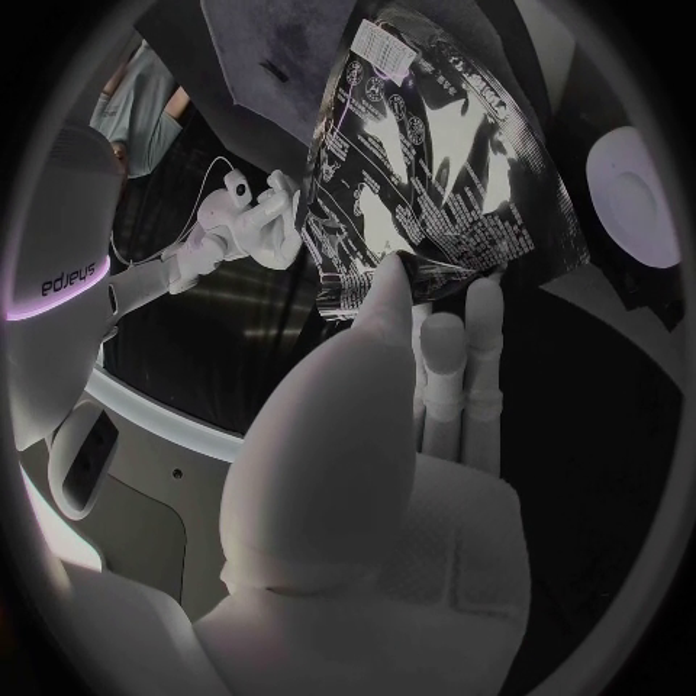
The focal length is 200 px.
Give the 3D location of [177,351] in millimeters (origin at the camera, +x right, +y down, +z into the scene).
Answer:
(-1354, 16, 1191)

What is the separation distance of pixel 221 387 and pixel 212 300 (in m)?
0.580

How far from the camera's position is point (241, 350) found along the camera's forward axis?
141.5 cm

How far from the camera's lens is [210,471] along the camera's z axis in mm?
1212

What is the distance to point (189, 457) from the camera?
1138 millimetres

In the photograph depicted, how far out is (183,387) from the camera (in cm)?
127.3

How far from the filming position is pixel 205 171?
2.728 ft

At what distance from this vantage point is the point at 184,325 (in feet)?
3.857

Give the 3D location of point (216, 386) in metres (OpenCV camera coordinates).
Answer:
(-1.104, 0.248, 1.398)

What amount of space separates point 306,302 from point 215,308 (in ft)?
2.329

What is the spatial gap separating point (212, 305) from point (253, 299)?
319 millimetres

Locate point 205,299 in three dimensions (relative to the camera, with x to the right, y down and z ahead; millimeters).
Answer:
(-1065, -293, 1196)

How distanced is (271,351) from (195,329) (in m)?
0.639

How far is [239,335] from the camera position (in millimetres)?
1381

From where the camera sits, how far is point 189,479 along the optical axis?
1059mm

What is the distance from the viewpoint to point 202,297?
118.4 centimetres

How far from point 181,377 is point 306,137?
171.2cm

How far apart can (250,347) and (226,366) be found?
9.33 inches
